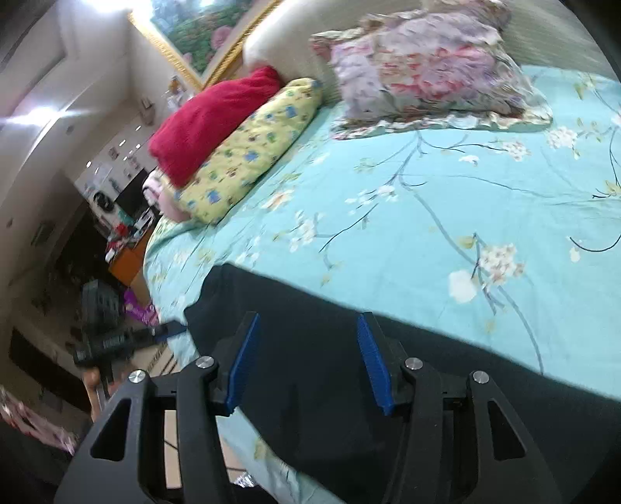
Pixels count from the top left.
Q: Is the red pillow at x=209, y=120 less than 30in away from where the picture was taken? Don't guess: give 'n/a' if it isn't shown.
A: yes
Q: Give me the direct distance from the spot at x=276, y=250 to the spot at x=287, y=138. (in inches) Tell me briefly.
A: Just about 14.6in.
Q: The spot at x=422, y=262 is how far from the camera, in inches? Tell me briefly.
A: Looks like 8.2in.
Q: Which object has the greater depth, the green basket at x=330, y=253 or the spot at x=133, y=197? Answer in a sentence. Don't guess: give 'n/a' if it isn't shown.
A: n/a
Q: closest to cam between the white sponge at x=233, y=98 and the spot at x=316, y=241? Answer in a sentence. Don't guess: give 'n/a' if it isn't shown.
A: n/a
